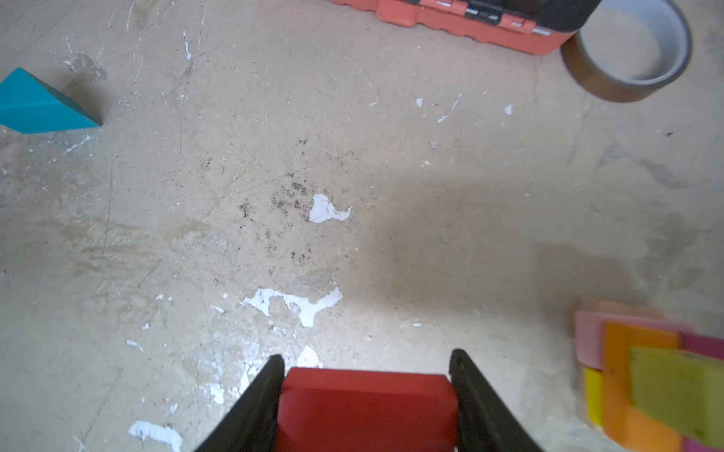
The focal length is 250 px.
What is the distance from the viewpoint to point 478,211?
19.0 centimetres

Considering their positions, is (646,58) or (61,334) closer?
(61,334)

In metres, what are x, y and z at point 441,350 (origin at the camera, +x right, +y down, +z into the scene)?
(0.055, 0.081, 0.175)

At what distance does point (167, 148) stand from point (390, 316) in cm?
20.6

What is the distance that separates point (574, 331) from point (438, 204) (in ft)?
0.411

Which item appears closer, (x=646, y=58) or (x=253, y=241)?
(x=253, y=241)

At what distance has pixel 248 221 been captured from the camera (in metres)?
0.188

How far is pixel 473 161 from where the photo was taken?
0.645 ft

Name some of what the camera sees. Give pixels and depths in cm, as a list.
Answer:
- multicoloured tower (642,372): 12.9 cm
- red wooden block (366,407): 8.4 cm

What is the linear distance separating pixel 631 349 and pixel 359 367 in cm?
15.2

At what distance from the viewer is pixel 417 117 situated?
7.95 inches

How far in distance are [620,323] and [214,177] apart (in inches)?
10.91

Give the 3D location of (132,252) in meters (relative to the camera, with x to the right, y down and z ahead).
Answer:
(-0.165, 0.019, 0.183)

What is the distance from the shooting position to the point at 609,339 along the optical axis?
14.5cm

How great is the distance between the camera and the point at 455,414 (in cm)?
8.2

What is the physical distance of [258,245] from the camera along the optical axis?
0.185m

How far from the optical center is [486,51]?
212mm
